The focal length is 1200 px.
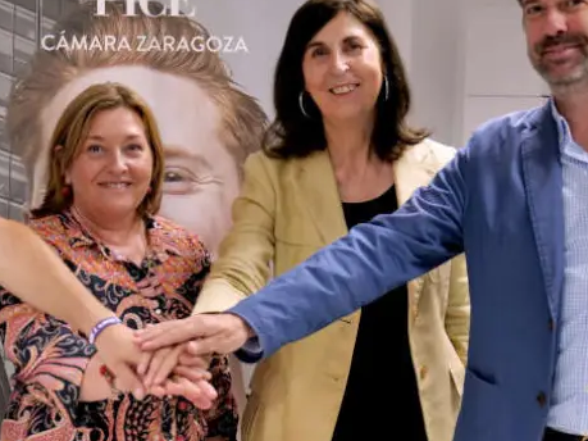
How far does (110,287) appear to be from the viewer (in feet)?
8.33

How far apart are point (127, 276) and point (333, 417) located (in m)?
0.53

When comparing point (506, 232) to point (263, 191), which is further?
point (263, 191)

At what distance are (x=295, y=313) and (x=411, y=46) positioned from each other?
5.25 m

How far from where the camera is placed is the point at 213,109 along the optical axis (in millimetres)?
2952

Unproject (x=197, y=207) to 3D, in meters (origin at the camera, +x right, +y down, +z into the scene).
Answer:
(-0.23, -0.03, 2.93)

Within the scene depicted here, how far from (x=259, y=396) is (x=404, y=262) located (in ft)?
1.65

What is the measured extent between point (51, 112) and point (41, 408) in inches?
29.6

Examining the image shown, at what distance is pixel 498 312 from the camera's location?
7.43 ft

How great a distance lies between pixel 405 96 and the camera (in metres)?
2.76

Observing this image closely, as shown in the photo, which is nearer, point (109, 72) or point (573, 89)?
point (573, 89)

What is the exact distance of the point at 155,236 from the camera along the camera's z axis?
2.68 m

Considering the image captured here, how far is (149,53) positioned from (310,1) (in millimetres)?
453

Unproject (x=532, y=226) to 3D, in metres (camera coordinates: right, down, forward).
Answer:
(0.43, 0.01, 2.23)

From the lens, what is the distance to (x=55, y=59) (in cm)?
289

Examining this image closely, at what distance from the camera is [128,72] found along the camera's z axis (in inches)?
115

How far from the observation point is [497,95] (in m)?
7.19

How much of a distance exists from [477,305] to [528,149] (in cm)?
31

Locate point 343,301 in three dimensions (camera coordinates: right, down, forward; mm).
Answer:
(99, 162, 2406)

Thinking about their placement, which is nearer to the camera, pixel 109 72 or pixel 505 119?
pixel 505 119

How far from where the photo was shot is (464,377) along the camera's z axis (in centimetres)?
259
